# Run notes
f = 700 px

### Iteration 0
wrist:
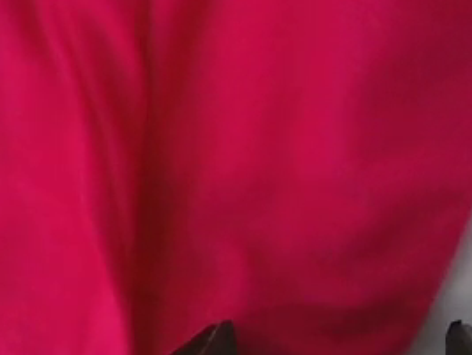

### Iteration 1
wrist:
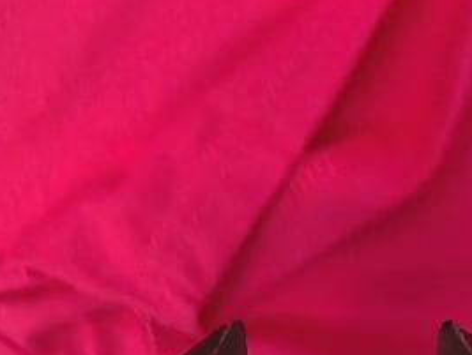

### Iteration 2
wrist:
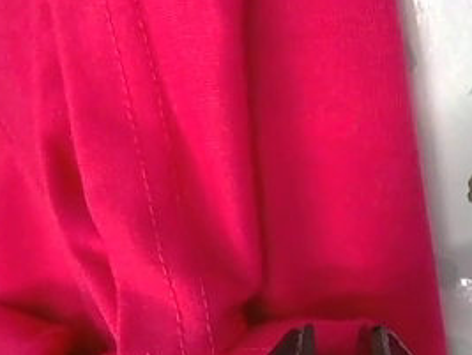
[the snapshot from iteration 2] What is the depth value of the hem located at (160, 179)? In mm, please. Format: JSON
{"answer_mm": 159}
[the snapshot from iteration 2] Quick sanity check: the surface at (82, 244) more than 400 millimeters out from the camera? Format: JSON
{"answer": false}
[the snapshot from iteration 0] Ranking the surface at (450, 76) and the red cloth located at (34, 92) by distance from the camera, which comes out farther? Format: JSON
{"answer": "red cloth located at (34, 92)"}
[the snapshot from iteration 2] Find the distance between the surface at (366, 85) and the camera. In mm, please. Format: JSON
{"answer_mm": 147}
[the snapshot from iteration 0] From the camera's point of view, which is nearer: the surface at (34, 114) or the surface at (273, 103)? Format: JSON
{"answer": "surface at (273, 103)"}
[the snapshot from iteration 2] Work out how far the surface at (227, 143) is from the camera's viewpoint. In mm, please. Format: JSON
{"answer_mm": 153}
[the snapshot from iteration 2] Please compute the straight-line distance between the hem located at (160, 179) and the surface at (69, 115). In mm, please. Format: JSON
{"answer_mm": 25}
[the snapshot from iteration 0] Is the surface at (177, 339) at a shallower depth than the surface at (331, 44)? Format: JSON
{"answer": false}
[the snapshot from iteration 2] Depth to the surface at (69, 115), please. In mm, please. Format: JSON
{"answer_mm": 164}
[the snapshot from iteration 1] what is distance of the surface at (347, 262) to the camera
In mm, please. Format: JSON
{"answer_mm": 180}
